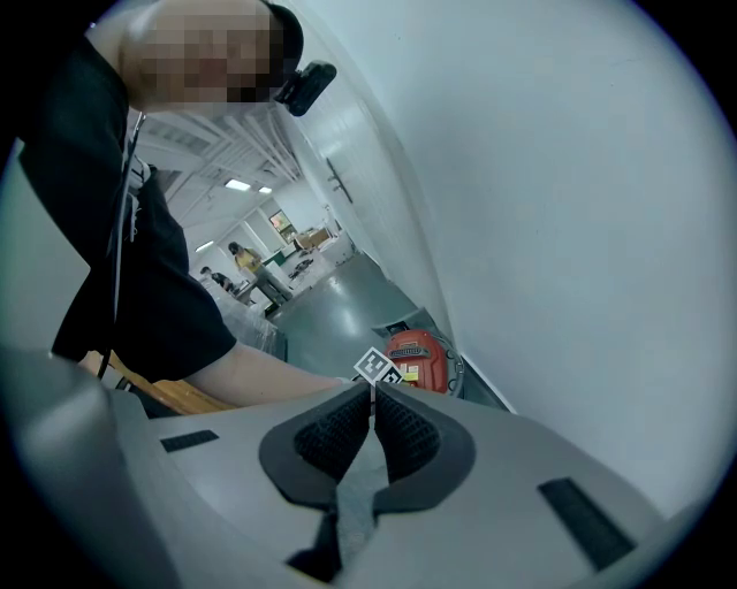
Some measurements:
**Question:** how far is it the distant vacuum @ (416, 359) to the surface at (500, 238)
**Answer:** Close to 44.1 cm.

**Question:** Is the surface at (402, 265) at a shallower depth than the distant vacuum @ (416, 359)? Reply YES or NO.
**Answer:** NO.

**Question:** how far apart the surface at (458, 373) and the surface at (281, 222)
**Answer:** ~590.3 cm

**Question:** Work out whether the surface at (500, 238) or the surface at (281, 222) is the more distant one.
**Answer:** The farther one is the surface at (281, 222).

**Question:** Does the surface at (339, 304) lie farther from the camera than the surface at (241, 327)? Reply YES or NO.
**Answer:** YES.

**Question:** In this picture, how far from the camera is the surface at (458, 373)?
**Answer:** I'd say 52.9 cm.

**Question:** What's the z-distance of the surface at (352, 170) from the camera?
**Answer:** It's 74.3 cm away.

